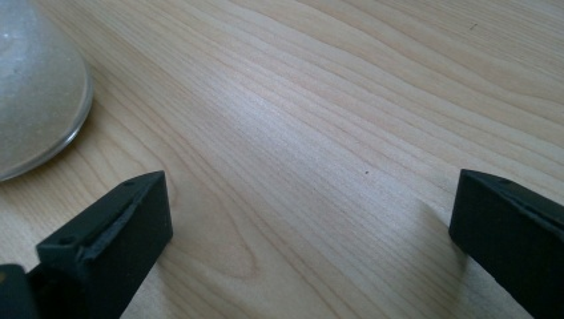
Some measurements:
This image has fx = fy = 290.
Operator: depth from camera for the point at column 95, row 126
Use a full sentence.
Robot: In camera coordinates, the point at column 95, row 126 has a depth of 13.3 cm.
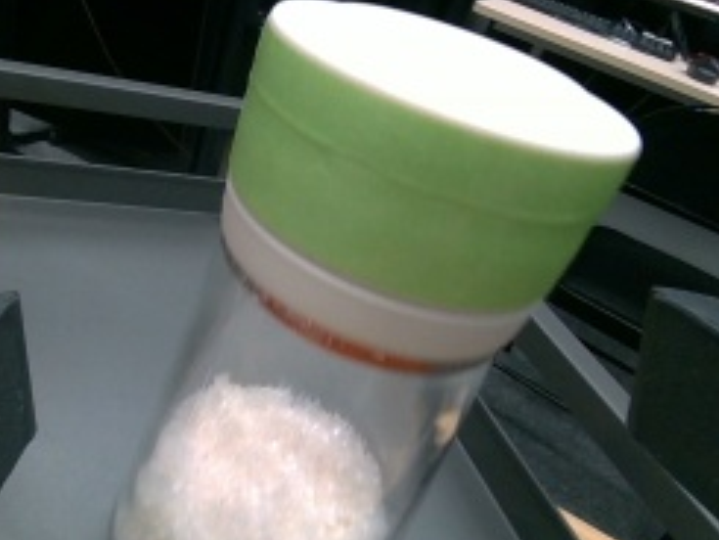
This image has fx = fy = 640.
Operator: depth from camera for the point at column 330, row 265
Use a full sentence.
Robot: In camera coordinates, the point at column 330, row 265 has a depth of 8.5 cm.
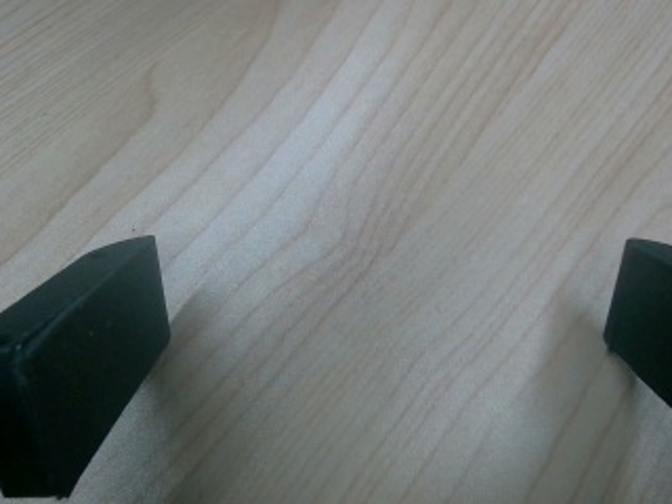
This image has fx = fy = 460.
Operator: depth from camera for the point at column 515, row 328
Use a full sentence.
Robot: In camera coordinates, the point at column 515, row 328 has a depth of 13.4 cm.
